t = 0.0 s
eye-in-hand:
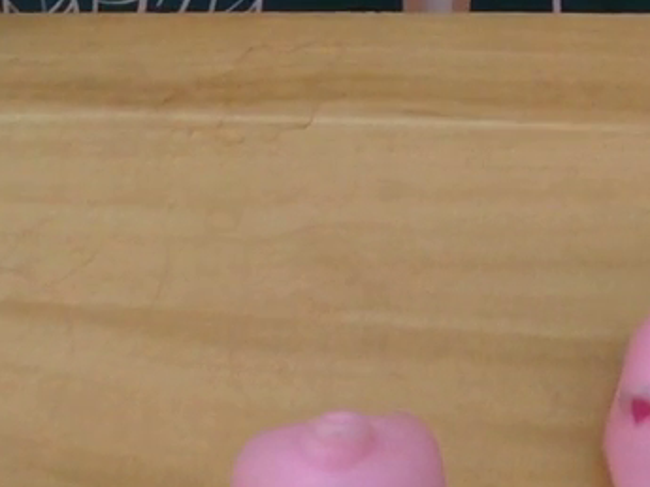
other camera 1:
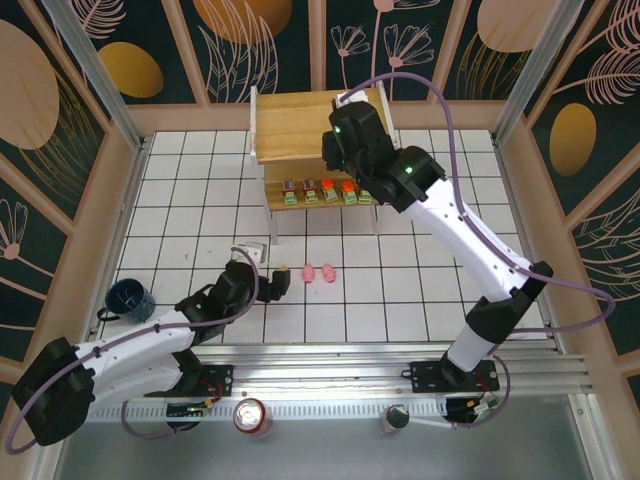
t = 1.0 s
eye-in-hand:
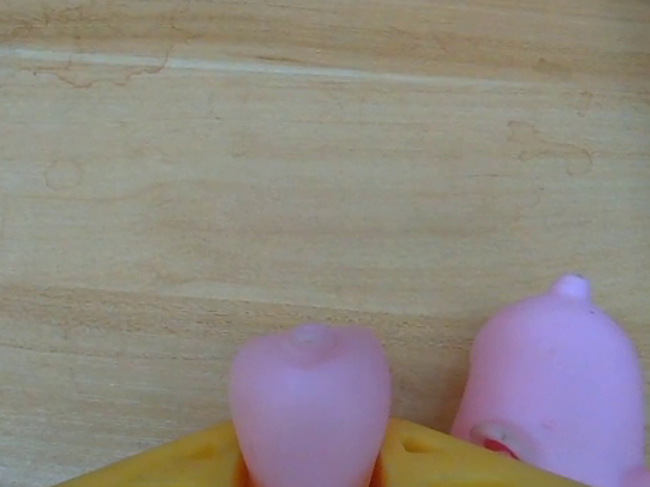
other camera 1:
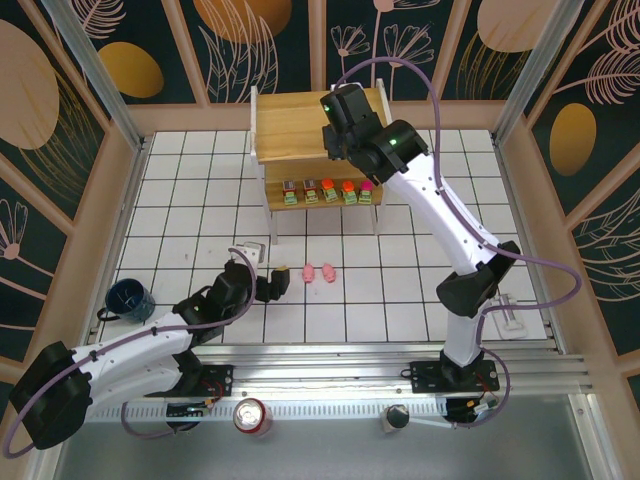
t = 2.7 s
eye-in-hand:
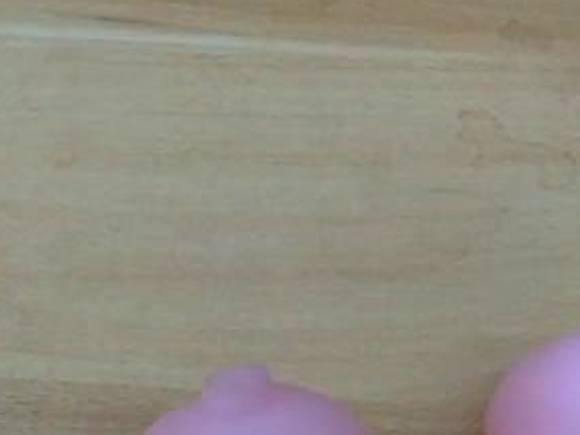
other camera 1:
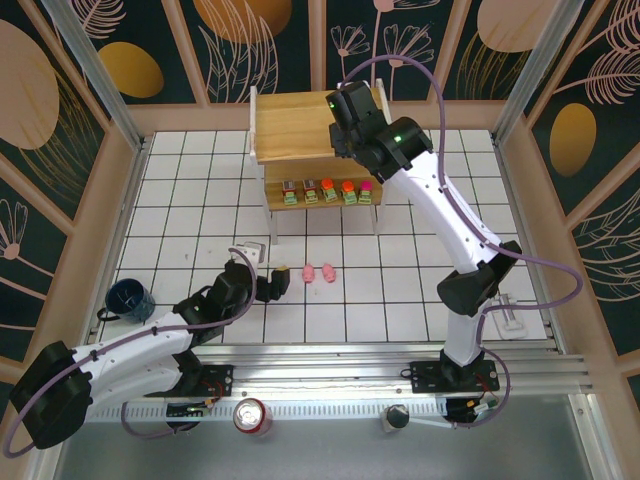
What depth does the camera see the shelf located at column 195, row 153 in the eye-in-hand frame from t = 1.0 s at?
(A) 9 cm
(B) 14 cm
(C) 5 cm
(B) 14 cm

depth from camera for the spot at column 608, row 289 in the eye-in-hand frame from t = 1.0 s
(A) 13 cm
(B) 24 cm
(A) 13 cm

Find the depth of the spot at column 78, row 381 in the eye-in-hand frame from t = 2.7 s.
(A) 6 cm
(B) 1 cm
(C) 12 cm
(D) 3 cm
(C) 12 cm

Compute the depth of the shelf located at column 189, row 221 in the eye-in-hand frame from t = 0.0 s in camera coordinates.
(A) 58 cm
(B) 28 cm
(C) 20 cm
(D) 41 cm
(C) 20 cm

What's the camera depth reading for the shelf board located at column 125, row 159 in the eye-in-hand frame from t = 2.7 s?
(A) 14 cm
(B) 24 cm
(A) 14 cm

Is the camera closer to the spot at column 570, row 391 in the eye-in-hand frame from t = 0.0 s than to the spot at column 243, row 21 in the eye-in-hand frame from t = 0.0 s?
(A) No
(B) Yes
(B) Yes

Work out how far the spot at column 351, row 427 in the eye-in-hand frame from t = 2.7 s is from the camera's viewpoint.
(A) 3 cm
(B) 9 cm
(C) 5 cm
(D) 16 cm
(B) 9 cm

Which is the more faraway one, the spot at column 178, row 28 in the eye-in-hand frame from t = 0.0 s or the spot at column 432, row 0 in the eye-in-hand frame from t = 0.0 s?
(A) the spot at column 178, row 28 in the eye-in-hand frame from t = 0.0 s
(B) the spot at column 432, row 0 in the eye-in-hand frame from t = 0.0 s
(B) the spot at column 432, row 0 in the eye-in-hand frame from t = 0.0 s

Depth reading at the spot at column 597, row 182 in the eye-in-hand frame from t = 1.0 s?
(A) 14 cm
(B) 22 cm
(A) 14 cm

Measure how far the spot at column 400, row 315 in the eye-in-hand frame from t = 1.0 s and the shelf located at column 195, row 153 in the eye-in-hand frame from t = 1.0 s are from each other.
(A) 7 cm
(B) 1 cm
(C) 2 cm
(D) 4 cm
(A) 7 cm

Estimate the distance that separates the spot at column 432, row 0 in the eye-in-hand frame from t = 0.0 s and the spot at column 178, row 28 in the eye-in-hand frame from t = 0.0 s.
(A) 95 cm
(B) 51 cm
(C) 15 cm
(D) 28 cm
(D) 28 cm

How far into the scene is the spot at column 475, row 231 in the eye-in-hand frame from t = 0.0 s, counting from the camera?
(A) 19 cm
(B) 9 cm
(A) 19 cm

